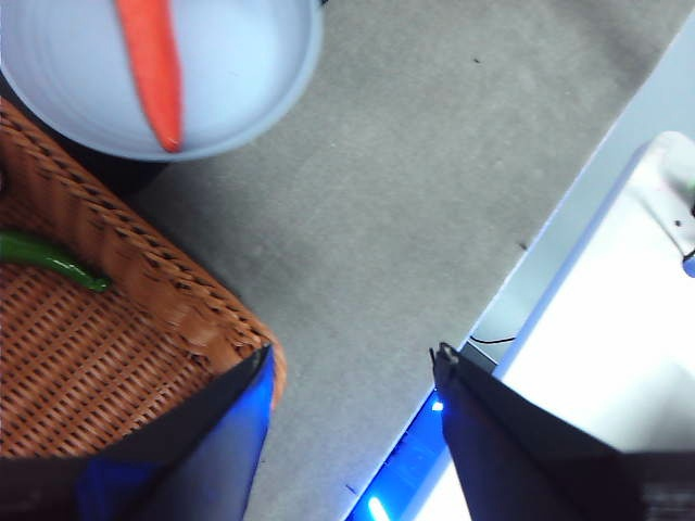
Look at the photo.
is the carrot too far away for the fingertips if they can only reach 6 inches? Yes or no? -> Yes.
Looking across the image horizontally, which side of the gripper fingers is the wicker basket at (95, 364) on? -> Left.
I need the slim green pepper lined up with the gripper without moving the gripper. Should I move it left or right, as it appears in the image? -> Right.
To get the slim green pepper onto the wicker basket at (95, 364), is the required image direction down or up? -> Down.
